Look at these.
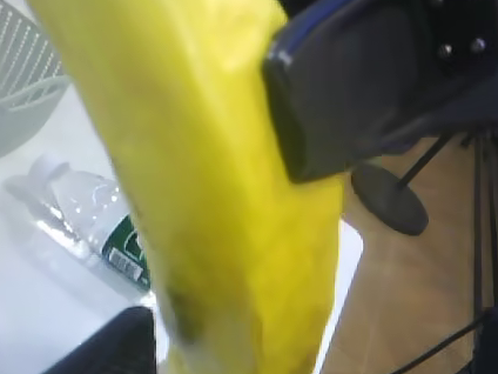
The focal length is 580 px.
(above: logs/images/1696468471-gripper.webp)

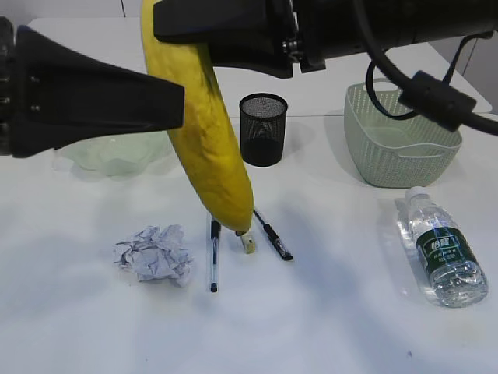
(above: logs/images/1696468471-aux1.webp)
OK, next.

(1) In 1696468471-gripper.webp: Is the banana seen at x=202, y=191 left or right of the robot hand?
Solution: Left.
